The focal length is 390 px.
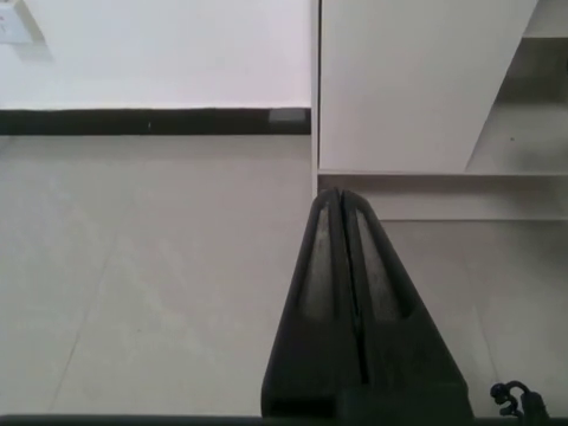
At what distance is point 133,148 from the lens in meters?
0.938

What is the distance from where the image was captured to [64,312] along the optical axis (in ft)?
2.244

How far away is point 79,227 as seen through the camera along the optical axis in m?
0.801

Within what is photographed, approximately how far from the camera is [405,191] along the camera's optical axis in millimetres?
785

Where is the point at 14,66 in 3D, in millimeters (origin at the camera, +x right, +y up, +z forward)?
(-572, 311, 854)

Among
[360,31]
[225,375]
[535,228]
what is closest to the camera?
[360,31]

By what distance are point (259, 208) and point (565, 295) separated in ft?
1.975

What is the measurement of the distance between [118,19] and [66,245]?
0.453m

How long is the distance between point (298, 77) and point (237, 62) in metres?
0.134

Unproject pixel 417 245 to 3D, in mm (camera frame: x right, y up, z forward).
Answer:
(261, -65, 744)

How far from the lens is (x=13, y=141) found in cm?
97.4

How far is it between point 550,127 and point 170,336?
31.17 inches

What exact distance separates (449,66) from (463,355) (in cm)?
44.8

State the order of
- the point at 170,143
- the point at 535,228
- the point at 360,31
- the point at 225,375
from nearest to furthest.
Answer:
the point at 360,31
the point at 225,375
the point at 535,228
the point at 170,143

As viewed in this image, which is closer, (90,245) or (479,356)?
(479,356)

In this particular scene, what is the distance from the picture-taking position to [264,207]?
813 mm

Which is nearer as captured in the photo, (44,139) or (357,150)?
(357,150)

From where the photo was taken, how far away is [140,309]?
2.232 feet

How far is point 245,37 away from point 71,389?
2.283ft

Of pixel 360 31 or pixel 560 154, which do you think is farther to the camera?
pixel 560 154

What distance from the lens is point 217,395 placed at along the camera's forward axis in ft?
1.915

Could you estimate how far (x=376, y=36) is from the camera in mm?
487

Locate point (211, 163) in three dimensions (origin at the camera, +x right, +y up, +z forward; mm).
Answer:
(-167, 112, 898)
